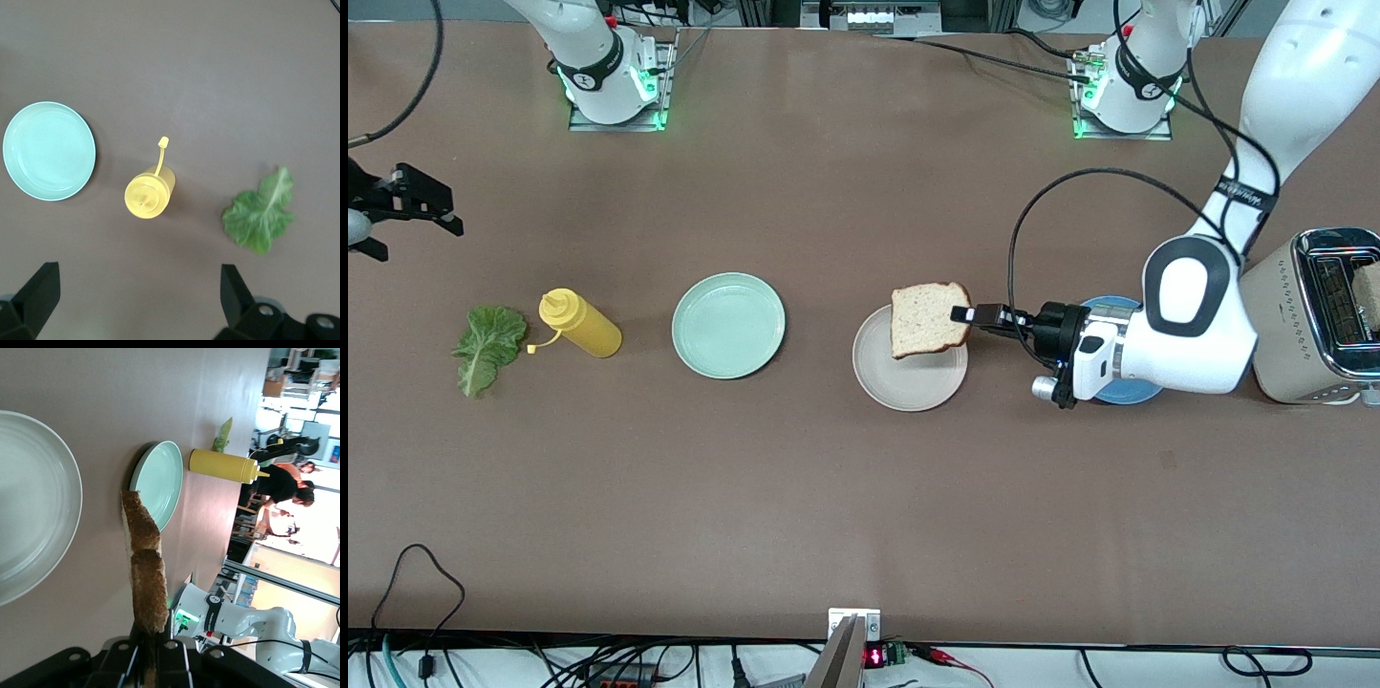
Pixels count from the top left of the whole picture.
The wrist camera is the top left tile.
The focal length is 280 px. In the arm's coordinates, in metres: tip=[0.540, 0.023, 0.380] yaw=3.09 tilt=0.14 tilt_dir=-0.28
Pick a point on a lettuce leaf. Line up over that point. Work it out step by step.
Lettuce leaf: pixel (260, 213)
Going straight down, the gripper lands at: (180, 185)
Error right in the image ≈ 0.149 m
Error up in the image ≈ -0.051 m
Image right, in the arm's axes = (cos(yaw), sin(yaw)) = (cos(3.09), sin(3.09)) = (-0.999, 0.052)
Image up, in the arm's axes = (-sin(yaw), cos(yaw)) = (-0.052, -0.999)
Move = error right × image right + error up × image up = 0.149 × (-0.999, 0.052) + (-0.051) × (-0.052, -0.999) = (-0.146, 0.059) m
Target = tip + move = (0.540, 0.023) + (-0.146, 0.059) = (0.394, 0.082) m
Length of the move = √((-0.146)² + 0.059²) = 0.157 m
Lined up to begin with (within 0.02 m)? 0.157 ≥ 0.02, so no
